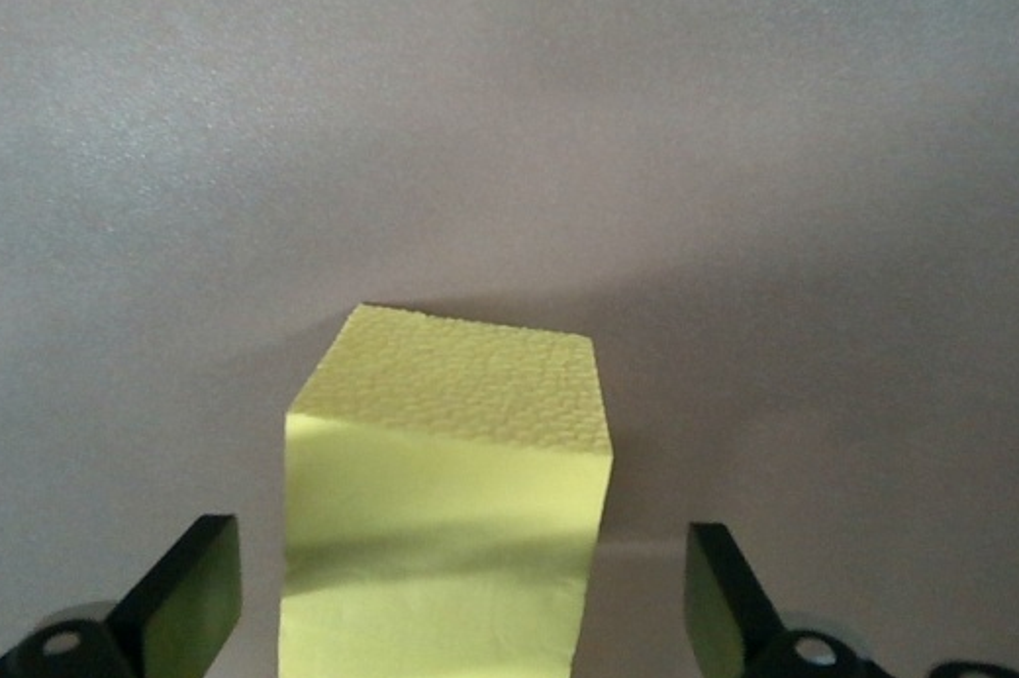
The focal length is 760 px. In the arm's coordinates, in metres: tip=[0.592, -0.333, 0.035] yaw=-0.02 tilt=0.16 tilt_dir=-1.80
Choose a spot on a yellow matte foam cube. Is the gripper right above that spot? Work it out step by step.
Yellow matte foam cube: pixel (447, 457)
Spot straight below the gripper: (464, 562)
Offset right in the image ~ 0.000 m
Offset up in the image ~ 0.034 m
Image right, in the arm's axes = (cos(yaw), sin(yaw)) = (cos(-0.02), sin(-0.02)) = (1.000, -0.020)
Image up, in the arm's axes = (-sin(yaw), cos(yaw)) = (0.020, 1.000)
Move = offset right * image right + offset up * image up = 0.000 * (1.000, -0.020) + 0.034 * (0.020, 1.000) = (0.001, 0.034) m
Target = tip + move = (0.592, -0.333) + (0.001, 0.034) = (0.593, -0.299) m
Distance to move = sqrt(0.001**2 + 0.034**2) = 0.034 m
Lined up (within 0.02 m)? 0.034 >= 0.02, so no
